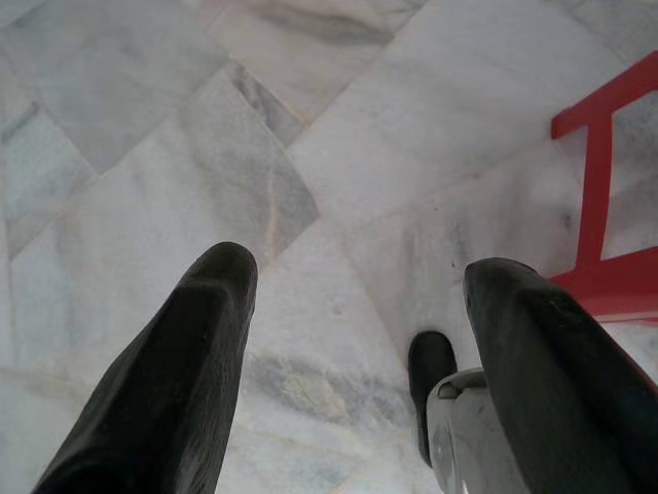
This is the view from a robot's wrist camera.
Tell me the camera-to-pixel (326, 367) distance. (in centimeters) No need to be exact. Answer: 63
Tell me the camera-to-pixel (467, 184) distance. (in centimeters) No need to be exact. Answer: 66
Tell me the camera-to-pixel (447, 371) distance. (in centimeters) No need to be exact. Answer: 58
